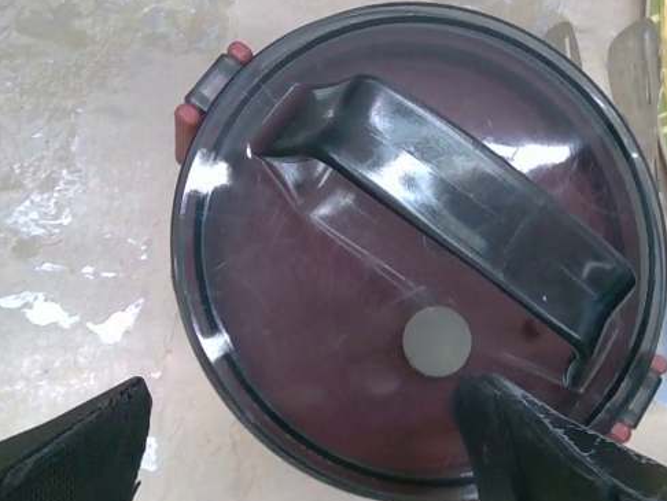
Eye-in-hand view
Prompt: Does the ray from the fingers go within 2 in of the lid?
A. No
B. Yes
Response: B. Yes

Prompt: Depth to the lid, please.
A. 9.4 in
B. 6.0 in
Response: B. 6.0 in

